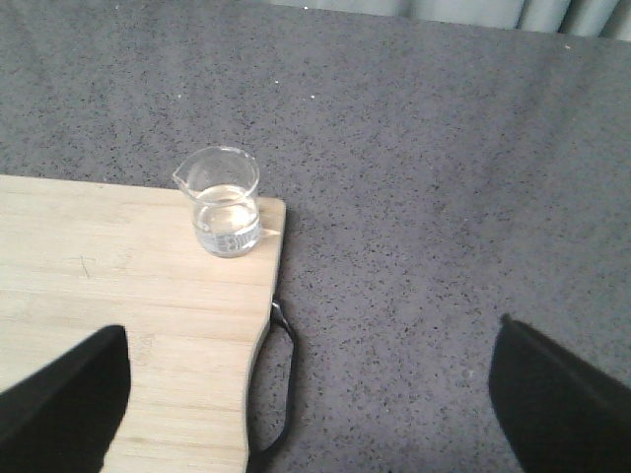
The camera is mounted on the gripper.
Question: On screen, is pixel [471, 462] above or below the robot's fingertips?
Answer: below

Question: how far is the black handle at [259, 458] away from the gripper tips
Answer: approx. 16.8 centimetres

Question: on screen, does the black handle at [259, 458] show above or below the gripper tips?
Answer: below

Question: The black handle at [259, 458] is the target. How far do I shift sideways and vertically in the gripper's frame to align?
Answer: left 3.0 centimetres and down 13.3 centimetres

